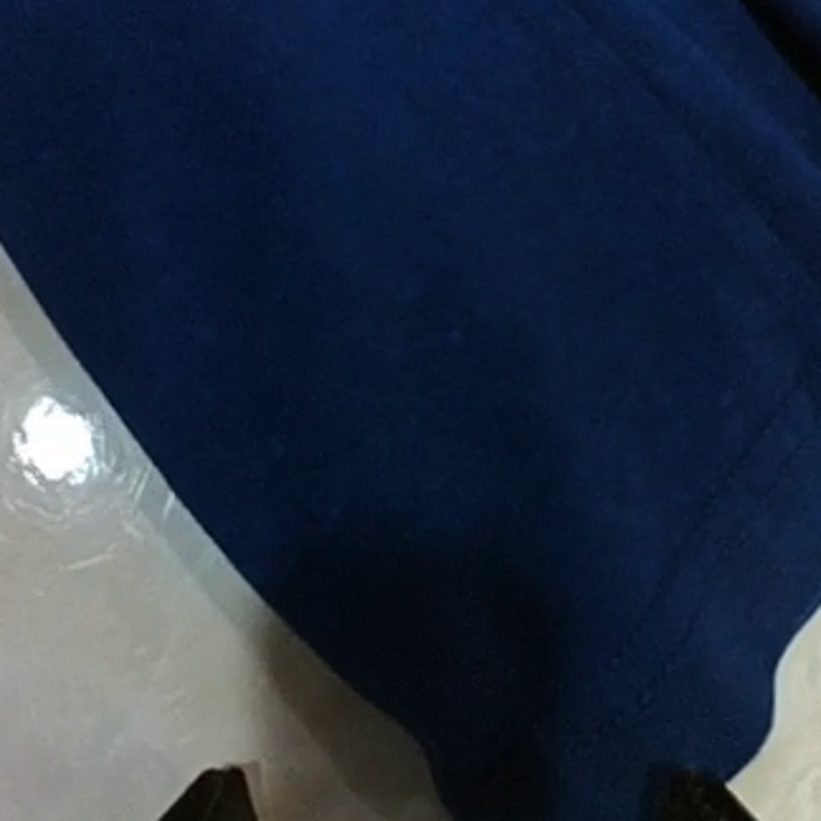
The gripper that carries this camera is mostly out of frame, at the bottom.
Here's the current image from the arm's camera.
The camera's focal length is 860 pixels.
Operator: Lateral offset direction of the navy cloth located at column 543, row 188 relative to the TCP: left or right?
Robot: right
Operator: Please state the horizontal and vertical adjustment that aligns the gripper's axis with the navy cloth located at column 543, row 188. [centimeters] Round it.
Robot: right 1, then up 6
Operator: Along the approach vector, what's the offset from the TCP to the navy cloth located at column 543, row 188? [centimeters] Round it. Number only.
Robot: 6
